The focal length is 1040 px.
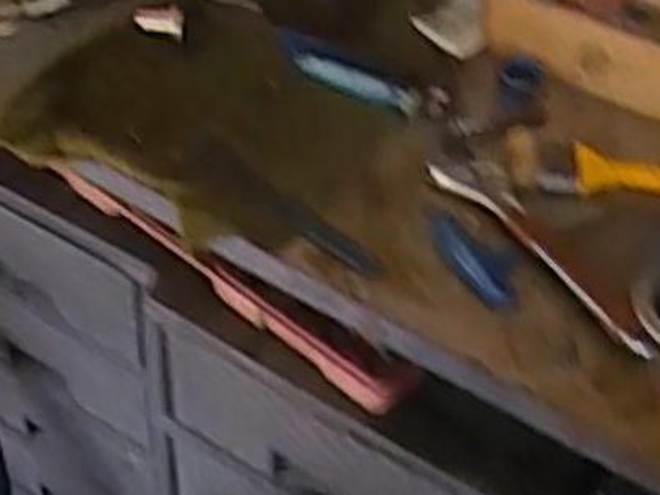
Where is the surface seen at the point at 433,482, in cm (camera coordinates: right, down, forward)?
(7.7, 17.4, 77.7)

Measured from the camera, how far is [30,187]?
90.5 centimetres

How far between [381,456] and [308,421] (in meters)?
0.064

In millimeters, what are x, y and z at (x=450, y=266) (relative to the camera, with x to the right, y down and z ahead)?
(87, 14, 757)

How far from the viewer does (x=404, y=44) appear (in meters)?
0.945

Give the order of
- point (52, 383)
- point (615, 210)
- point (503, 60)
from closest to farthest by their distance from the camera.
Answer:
point (615, 210)
point (503, 60)
point (52, 383)

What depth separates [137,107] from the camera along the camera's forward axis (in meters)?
0.860

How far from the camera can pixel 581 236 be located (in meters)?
0.772

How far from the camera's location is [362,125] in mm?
869

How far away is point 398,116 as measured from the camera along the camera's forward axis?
2.887 feet

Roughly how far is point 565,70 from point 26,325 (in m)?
0.598

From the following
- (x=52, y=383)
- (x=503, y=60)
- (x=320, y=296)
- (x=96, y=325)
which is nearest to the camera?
(x=320, y=296)

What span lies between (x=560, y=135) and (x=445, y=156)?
10.1cm

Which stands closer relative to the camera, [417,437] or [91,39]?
[417,437]

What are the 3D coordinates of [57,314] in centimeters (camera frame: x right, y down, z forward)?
(-26.3, 6.4, 103.0)

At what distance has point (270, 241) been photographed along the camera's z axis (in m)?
0.755

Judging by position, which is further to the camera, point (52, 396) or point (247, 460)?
point (52, 396)

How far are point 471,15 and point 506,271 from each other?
12.59 inches

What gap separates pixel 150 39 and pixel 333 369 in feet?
1.074

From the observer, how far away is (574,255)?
2.477 ft

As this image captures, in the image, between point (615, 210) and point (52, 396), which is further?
point (52, 396)

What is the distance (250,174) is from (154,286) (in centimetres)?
13.2

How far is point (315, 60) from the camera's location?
89.0cm
